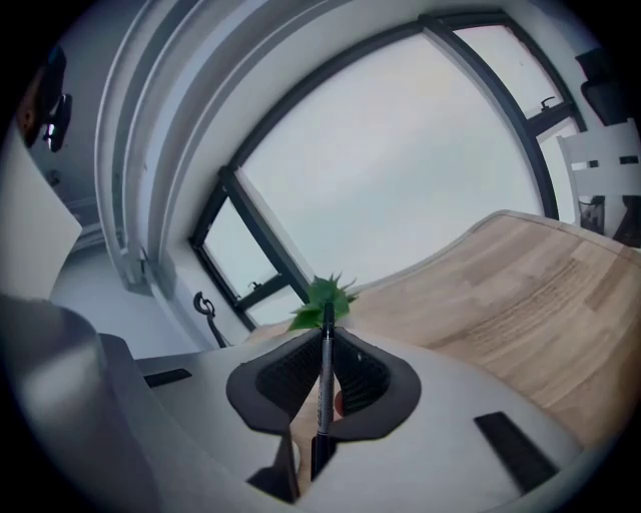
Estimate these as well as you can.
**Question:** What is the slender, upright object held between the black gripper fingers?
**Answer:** The slender, upright object appears to be a pen.

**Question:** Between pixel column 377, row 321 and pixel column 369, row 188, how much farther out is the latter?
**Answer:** Looks like 393 millimetres.

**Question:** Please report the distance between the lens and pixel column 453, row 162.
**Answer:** It's roughly 546 millimetres from the lens.

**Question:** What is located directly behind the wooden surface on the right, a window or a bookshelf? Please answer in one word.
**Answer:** Window

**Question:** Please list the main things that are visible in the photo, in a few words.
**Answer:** Gripper, pen, green leaves, wooden surface, windows, white chair

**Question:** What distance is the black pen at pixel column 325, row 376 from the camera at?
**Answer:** It's roughly 91 millimetres from the lens.

